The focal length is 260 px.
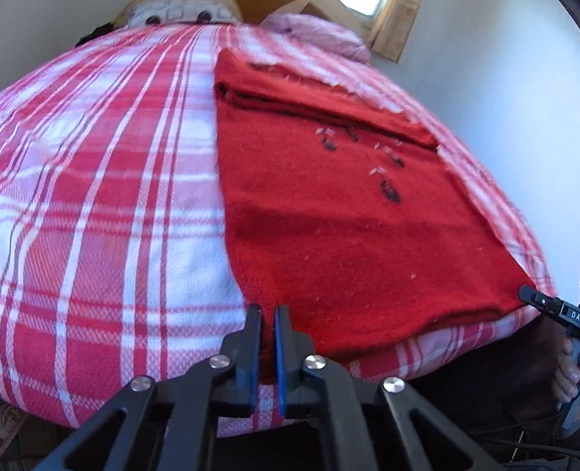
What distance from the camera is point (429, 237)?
0.734 feet

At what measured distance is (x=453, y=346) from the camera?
17.4 centimetres

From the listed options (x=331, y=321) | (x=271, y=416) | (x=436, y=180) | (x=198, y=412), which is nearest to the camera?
(x=198, y=412)

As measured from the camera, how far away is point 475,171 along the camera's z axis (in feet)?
1.87

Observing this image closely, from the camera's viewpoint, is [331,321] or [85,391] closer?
[85,391]

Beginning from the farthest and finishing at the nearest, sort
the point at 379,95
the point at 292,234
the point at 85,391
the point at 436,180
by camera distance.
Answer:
the point at 379,95, the point at 436,180, the point at 292,234, the point at 85,391

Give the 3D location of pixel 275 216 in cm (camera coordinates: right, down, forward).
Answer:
(-1.0, -1.3, 17.0)

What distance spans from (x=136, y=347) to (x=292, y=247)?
110mm

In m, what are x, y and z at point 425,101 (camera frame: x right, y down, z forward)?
(1.274, -1.243, 1.882)

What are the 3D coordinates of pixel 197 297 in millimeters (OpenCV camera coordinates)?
(-49, 33, 127)

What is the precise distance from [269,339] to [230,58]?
40.9cm

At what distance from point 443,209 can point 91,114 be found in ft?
1.42

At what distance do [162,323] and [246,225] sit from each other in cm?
7.8

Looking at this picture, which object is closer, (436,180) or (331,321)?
(331,321)

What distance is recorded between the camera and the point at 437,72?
1672 mm

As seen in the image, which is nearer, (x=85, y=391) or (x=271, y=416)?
(x=85, y=391)

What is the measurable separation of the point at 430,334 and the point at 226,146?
0.765 feet

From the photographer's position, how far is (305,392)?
6.6 centimetres

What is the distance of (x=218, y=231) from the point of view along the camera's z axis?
158 millimetres

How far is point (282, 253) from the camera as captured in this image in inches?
6.20

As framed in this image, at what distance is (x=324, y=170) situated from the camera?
23.3 centimetres

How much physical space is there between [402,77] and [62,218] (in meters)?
2.46

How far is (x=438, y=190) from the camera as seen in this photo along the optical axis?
0.30m
